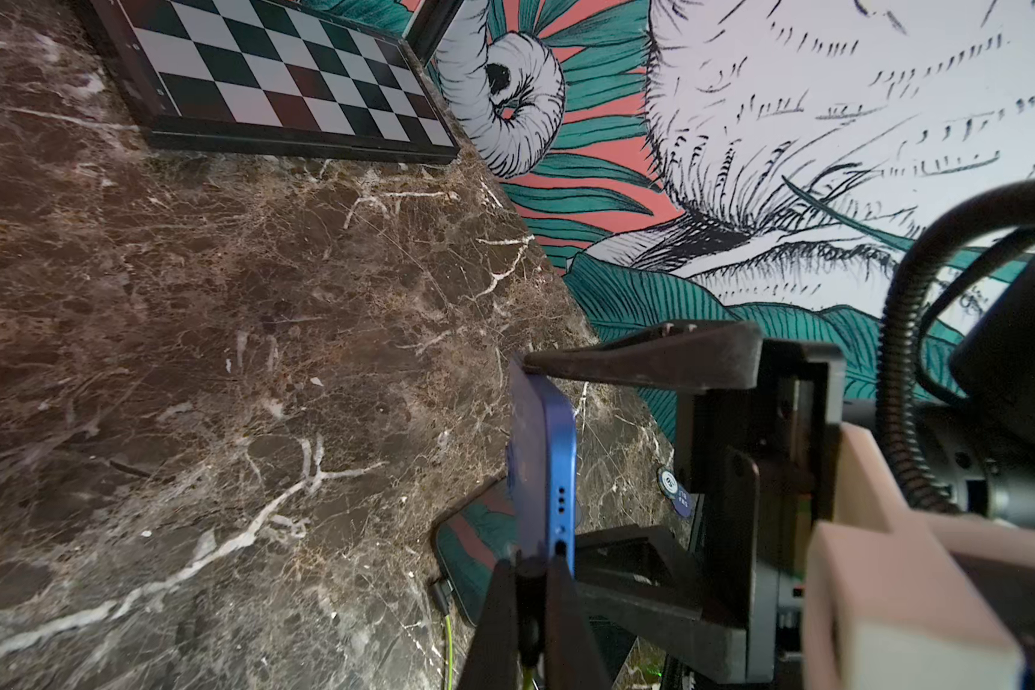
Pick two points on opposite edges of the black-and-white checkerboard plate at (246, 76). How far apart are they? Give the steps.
Actual span ≈ 27.4 cm
Opposite edges: (121, 69), (422, 84)
Span in pixels = √((422 - 121)² + (84 - 69)²) = 301 px
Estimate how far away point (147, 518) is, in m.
0.195
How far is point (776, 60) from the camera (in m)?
0.432
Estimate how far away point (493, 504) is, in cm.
32.7
